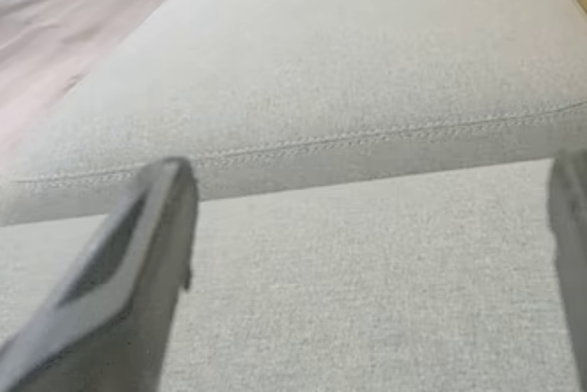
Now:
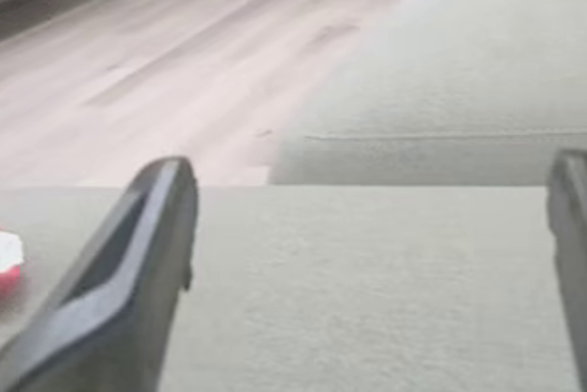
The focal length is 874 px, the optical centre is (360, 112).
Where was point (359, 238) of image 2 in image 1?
[40, 264]
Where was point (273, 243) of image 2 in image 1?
out of view
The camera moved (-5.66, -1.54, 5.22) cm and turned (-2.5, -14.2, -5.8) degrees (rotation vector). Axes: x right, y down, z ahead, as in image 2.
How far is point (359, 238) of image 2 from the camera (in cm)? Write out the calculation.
Same point in image 1: (40, 264)
Lens distortion: small
With the camera's turn undone = (40, 264) rotated by (2.5, 14.2, 5.8) degrees = (260, 197)
Parallax in x = 260 - 359 = -99 px
Pixels from centre = 260 - 360 = -100 px
Depth = (focal length * move right - pixels from centre * move ahead) / parallax = (874 * (-5.66) - (-100) * 5.22) / (-99) = (-4946.84 - (-522)) / (-99) = -4424.84 / (-99) = 44.7 cm
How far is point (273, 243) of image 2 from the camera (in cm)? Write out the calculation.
Same point in image 1: out of view, so can't triangulate
Estimated depth: about 45.1 cm
